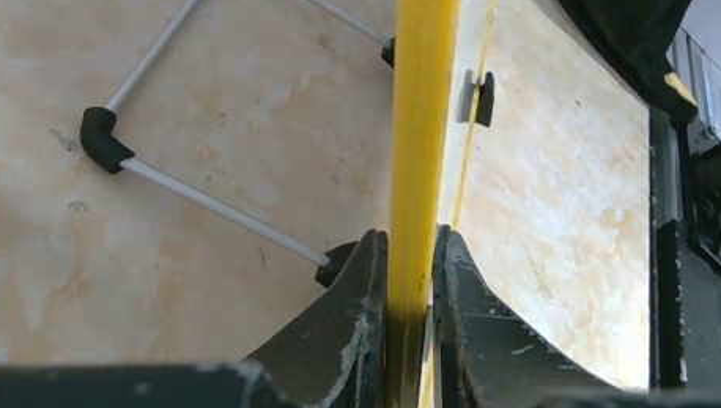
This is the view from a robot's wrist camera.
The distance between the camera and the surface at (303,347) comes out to 9 centimeters.
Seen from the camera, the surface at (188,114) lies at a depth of 28 centimeters.
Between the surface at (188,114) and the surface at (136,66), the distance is 3 centimeters.
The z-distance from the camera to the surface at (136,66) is 27 centimeters.
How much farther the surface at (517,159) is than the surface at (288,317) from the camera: 16 centimeters.
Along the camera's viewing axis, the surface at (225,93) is 29 centimeters out.
